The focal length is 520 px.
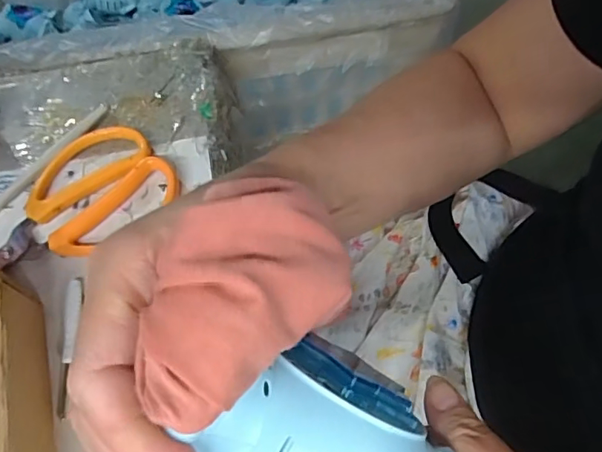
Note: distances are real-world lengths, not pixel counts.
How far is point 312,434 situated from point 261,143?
0.443 meters

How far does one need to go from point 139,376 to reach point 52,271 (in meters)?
0.228

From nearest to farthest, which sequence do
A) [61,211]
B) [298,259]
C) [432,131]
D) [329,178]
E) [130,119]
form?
1. [298,259]
2. [329,178]
3. [432,131]
4. [61,211]
5. [130,119]

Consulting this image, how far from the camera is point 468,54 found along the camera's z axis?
32.0 cm

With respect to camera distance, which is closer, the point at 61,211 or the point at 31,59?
the point at 61,211

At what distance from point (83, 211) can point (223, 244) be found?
0.813 feet

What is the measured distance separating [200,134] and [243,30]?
0.384 ft

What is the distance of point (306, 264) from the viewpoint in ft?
0.516

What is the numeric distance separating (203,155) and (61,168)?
0.342 feet

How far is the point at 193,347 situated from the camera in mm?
138

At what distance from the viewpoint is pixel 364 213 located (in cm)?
25.8

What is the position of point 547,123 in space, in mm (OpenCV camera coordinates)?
(147, -61, 309)

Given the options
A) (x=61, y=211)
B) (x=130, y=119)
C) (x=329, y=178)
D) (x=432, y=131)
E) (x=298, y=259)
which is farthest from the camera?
(x=130, y=119)

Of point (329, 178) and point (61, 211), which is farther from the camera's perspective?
point (61, 211)

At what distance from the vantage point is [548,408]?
39.9 centimetres

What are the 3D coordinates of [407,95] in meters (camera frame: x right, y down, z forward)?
(0.060, -0.073, 0.292)

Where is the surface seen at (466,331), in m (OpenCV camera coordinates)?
(0.141, 0.090, 0.441)

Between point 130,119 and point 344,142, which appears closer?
point 344,142

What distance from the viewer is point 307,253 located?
0.161 m

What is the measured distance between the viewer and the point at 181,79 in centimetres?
41.5

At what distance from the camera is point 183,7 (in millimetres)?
799

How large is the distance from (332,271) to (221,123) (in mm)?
262

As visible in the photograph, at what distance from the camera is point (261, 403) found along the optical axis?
0.160m
